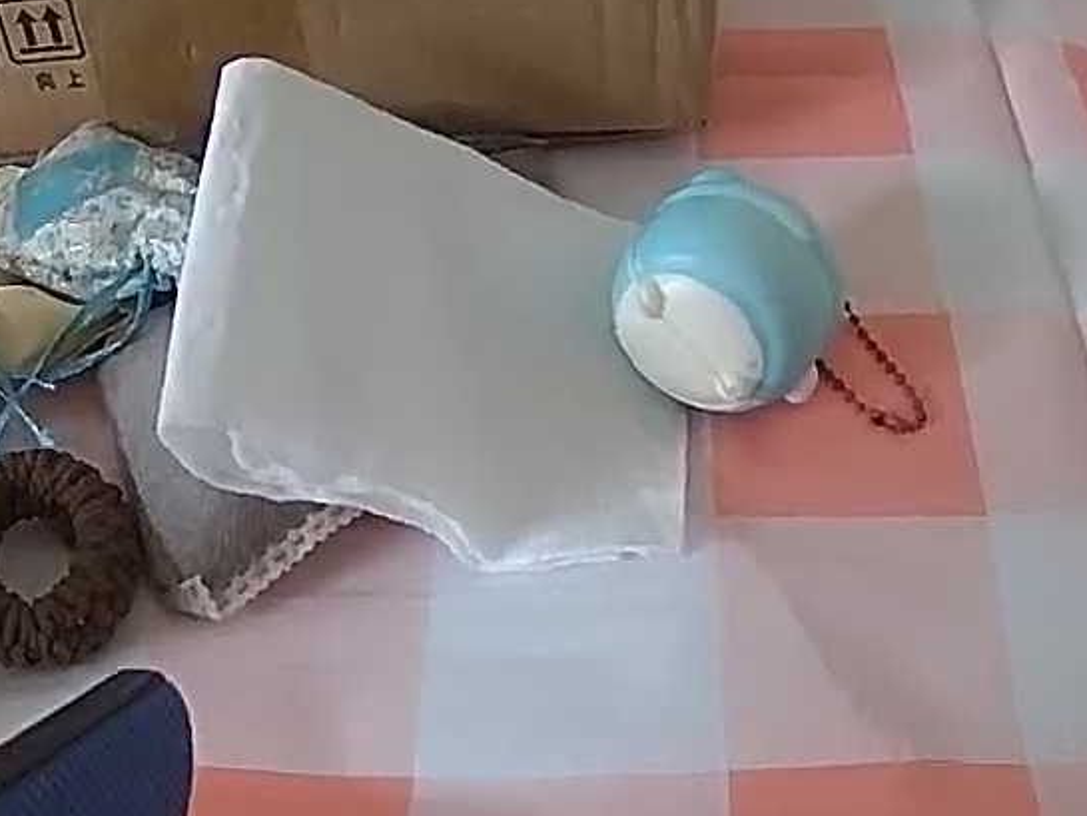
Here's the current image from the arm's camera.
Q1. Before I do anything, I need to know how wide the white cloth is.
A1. 104 mm.

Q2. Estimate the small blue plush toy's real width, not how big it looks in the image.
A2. 44 mm.

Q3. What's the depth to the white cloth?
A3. 288 mm.

